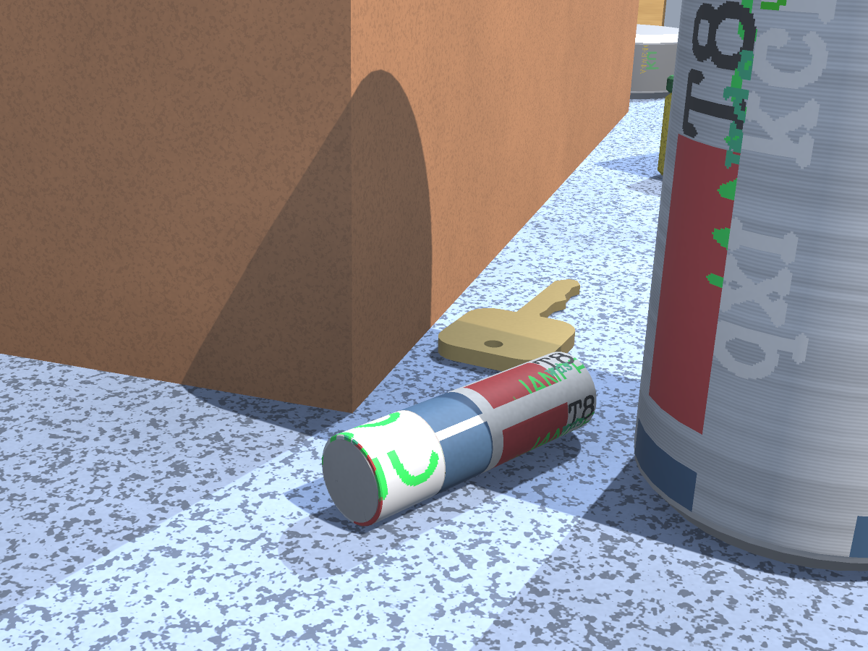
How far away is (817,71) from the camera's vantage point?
0.119 m

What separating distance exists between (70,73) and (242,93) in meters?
0.034

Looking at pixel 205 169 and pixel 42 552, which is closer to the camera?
pixel 42 552

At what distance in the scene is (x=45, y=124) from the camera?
18.6 centimetres

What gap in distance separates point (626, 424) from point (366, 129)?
71mm

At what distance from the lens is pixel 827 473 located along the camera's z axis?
0.134 metres

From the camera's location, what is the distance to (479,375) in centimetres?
20.4

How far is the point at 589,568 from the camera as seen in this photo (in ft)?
0.467

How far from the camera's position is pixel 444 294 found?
23.5cm

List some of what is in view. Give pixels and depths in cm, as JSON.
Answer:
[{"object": "battery", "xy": [455, 437], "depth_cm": 15.4}]

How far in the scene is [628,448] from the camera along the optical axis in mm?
176

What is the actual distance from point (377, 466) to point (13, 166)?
0.326ft

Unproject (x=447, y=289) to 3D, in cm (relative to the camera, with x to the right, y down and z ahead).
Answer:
(0.3, -0.8, 23.7)

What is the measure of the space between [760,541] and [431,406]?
0.170 ft

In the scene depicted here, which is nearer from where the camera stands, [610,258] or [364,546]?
[364,546]

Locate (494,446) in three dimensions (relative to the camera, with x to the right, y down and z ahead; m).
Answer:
(0.010, 0.019, 0.160)

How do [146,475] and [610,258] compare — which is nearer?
[146,475]

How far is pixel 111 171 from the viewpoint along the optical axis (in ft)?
0.607
